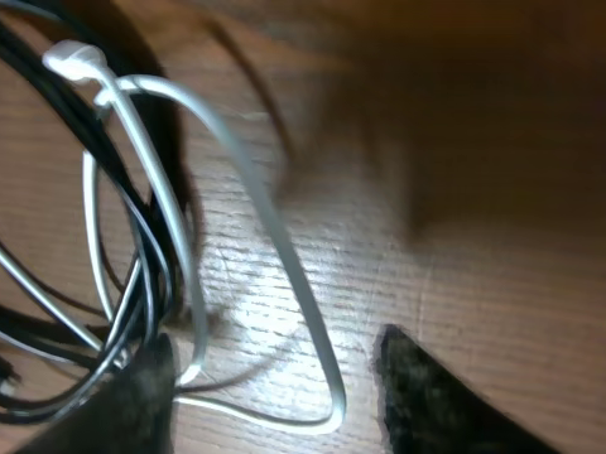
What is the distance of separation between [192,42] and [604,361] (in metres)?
0.144

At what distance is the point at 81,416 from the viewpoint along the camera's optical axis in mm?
59

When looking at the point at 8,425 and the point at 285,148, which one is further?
the point at 8,425

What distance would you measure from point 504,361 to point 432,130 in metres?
0.073

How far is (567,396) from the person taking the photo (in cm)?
12.8

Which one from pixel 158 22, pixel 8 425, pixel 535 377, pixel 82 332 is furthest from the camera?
pixel 8 425

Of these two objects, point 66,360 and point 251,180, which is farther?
point 66,360

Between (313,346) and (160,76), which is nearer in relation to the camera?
(160,76)

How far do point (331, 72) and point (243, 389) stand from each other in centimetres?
11.1

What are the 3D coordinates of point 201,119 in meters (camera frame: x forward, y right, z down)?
(0.114, -0.029, -0.031)

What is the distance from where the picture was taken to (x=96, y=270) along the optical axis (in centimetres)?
13.6

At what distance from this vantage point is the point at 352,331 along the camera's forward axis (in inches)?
5.17

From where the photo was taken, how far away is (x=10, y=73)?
118mm

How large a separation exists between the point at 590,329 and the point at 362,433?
0.077m

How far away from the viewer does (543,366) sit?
0.126 meters

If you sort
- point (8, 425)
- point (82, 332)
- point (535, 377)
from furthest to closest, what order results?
point (8, 425), point (82, 332), point (535, 377)

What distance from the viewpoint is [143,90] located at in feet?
0.360

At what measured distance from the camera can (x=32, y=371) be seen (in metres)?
0.163

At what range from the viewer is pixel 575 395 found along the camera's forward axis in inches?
5.01

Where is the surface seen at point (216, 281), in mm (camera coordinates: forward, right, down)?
(133, -29, 18)

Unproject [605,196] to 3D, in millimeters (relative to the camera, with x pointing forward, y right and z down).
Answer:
(107, 74, -8)

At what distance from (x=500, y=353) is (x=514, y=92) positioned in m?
0.074

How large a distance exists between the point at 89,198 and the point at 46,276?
0.042m
